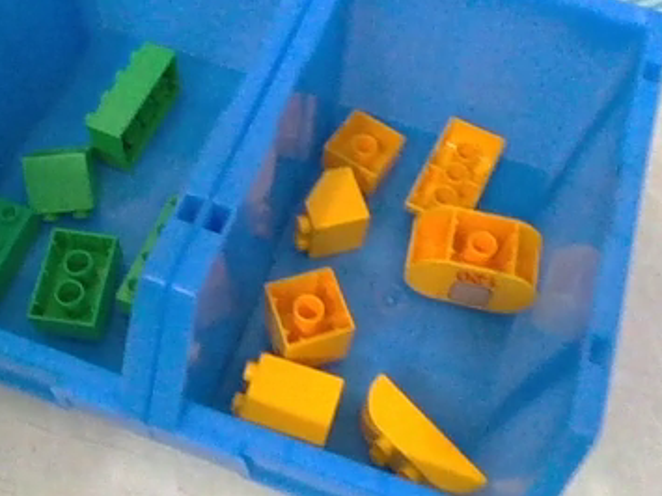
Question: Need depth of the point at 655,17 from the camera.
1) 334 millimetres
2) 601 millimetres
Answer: 1) 334 millimetres

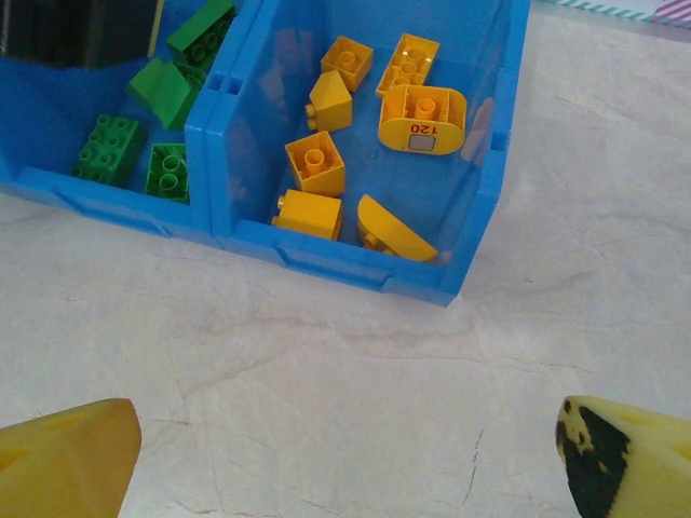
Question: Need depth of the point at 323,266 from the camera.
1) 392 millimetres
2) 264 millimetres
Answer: 2) 264 millimetres

